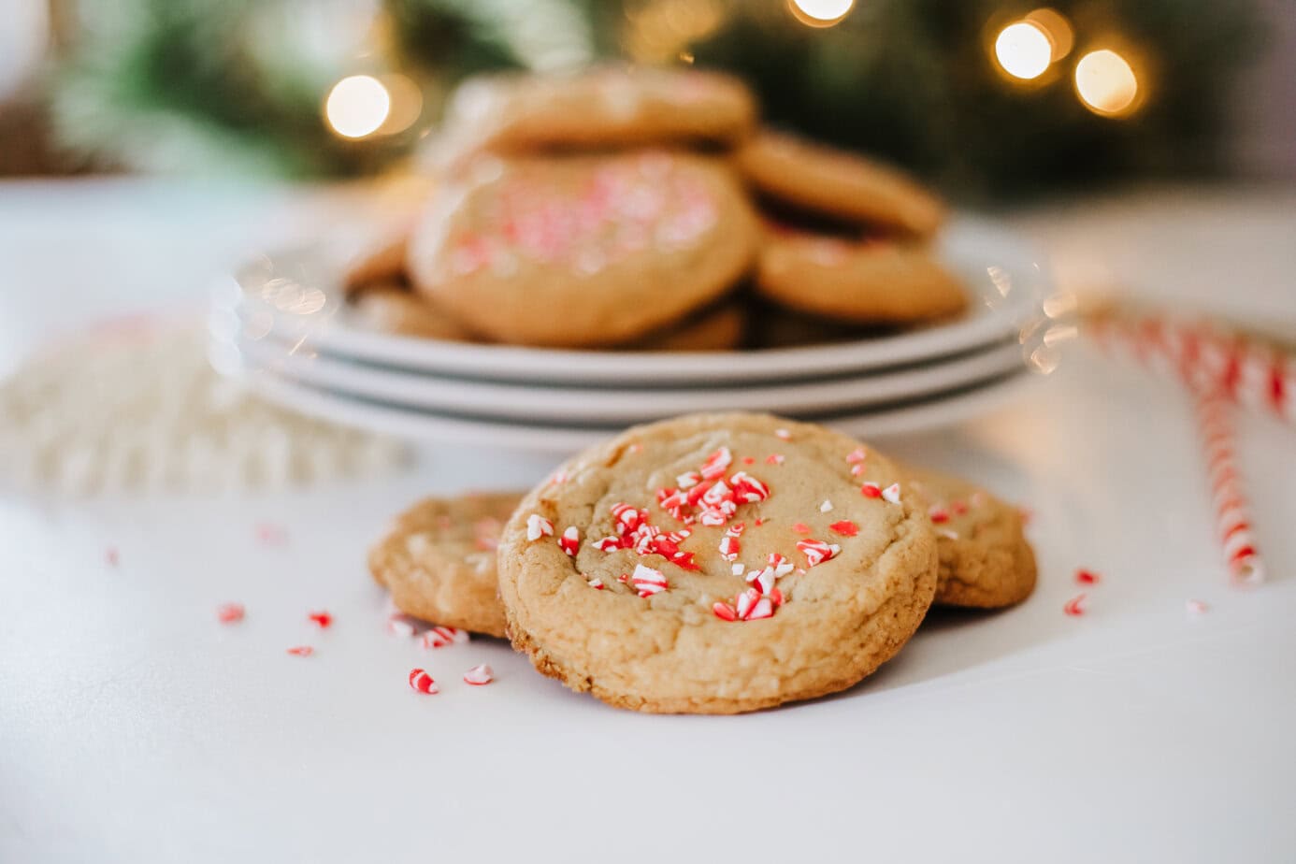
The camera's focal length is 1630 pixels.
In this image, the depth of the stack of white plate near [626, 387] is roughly 38.2 centimetres.
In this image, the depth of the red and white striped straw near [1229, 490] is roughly 38.4 centimetres.
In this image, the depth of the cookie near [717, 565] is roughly 31.7 centimetres.
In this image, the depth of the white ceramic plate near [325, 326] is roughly 40.6 centimetres.
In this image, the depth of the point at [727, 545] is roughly 31.8 centimetres.
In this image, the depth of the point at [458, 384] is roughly 38.7 centimetres.
